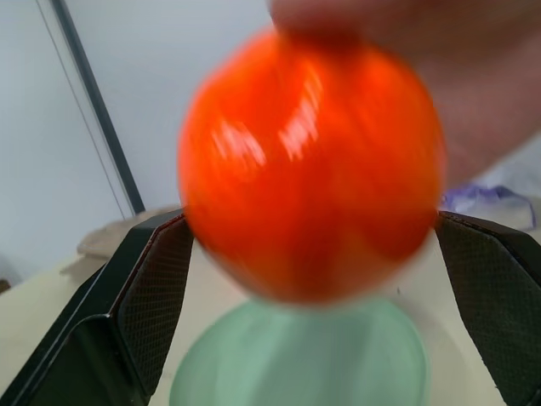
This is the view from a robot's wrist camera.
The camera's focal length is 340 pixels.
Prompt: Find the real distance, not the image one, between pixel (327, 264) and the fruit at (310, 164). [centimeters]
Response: They're about 2.3cm apart.

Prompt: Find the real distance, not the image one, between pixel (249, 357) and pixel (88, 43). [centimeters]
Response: They're about 91.7cm apart.

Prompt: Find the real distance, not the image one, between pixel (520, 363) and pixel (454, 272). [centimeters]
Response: They're about 2.6cm apart.

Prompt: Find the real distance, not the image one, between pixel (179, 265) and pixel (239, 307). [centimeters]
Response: They're about 28.8cm apart.

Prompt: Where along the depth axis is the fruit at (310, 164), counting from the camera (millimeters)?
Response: That's 68mm.

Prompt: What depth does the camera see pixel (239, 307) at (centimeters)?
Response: 35.3cm or so.

